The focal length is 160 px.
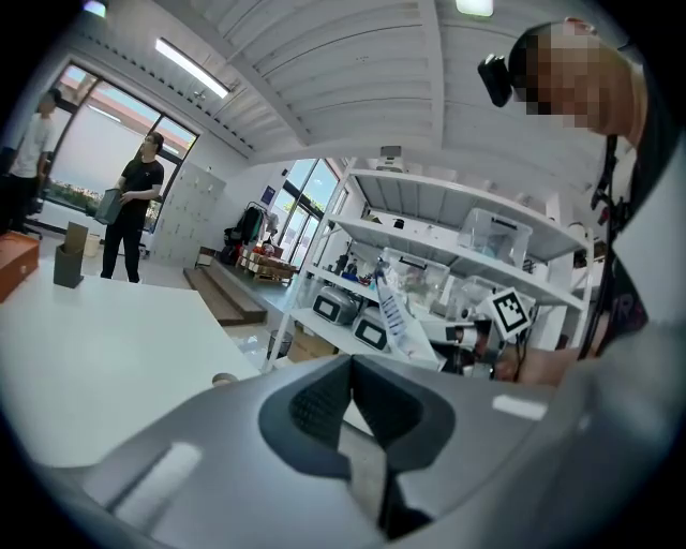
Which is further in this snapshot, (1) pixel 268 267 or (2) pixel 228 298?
(1) pixel 268 267

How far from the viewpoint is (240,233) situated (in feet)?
10.358

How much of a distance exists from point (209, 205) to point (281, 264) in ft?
6.212

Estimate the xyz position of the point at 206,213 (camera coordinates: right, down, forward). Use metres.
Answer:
(-2.670, -1.157, 2.393)

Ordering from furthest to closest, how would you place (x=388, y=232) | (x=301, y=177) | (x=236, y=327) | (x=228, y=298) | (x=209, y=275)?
1. (x=301, y=177)
2. (x=209, y=275)
3. (x=228, y=298)
4. (x=236, y=327)
5. (x=388, y=232)

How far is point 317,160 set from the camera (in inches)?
197.21

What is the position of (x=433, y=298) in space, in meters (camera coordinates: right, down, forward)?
(0.525, 0.145, 0.920)

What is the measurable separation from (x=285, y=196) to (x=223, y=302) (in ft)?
12.815

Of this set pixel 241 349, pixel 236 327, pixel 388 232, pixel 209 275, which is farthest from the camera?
pixel 209 275

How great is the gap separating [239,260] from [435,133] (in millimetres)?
3806

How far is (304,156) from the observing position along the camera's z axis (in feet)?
7.610

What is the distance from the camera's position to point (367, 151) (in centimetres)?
180.4

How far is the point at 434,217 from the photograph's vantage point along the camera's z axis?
1370mm

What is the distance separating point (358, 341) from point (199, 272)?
3027mm

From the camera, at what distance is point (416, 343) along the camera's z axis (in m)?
0.182

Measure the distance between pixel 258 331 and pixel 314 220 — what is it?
16.715ft

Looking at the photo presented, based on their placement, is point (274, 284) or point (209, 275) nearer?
point (209, 275)

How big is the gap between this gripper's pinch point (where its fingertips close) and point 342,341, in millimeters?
1005

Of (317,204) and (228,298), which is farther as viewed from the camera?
(317,204)

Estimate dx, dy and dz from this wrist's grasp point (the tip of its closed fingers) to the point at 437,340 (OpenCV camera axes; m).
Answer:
(0.116, 0.037, 0.089)

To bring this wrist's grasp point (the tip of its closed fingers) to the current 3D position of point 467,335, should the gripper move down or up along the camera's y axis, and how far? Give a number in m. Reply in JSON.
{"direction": "down", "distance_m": 0.030}

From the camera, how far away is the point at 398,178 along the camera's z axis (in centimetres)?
101.9

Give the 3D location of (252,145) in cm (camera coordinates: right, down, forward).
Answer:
(-207.6, -283.5, 268.0)

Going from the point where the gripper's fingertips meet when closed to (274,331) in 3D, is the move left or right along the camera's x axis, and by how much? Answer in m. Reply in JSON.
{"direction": "left", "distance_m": 0.744}

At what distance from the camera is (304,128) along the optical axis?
1.936m

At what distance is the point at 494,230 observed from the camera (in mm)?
772

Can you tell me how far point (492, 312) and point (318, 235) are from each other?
1.151 meters
